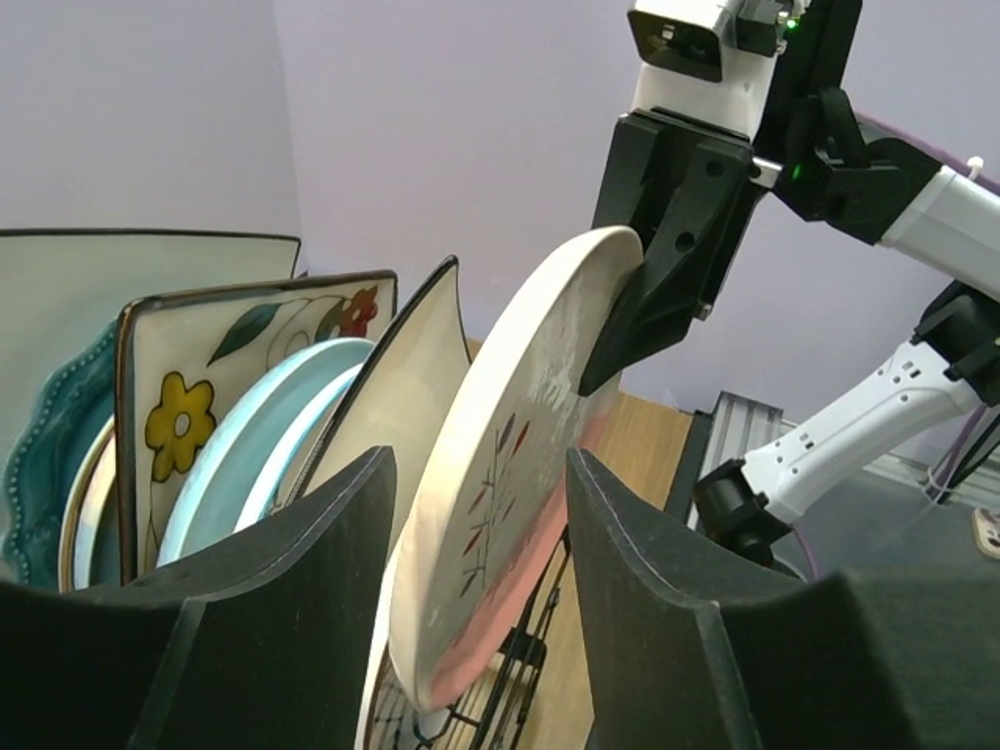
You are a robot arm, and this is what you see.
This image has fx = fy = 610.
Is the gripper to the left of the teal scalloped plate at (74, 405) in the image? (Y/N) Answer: N
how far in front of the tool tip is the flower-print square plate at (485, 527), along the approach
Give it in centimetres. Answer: 2 centimetres
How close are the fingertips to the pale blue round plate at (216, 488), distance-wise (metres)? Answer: 0.15 metres
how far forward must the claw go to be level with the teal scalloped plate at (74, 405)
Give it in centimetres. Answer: 9 centimetres
